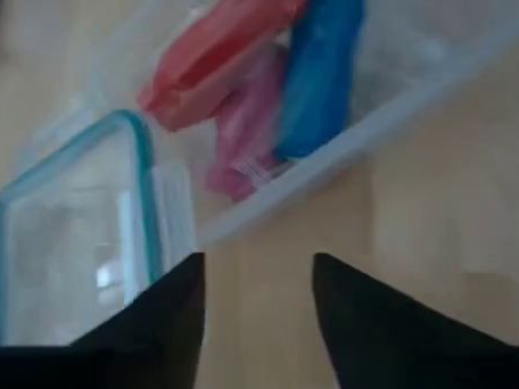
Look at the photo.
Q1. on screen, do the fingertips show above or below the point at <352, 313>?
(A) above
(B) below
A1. A

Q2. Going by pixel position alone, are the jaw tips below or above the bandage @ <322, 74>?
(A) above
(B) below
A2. B

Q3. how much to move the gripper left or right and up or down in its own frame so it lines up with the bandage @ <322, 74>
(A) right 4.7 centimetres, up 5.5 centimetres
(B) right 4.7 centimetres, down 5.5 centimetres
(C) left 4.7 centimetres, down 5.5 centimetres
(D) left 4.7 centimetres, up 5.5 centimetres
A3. A

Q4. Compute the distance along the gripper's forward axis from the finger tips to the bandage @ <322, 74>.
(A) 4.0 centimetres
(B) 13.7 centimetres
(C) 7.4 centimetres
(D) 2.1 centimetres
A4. B

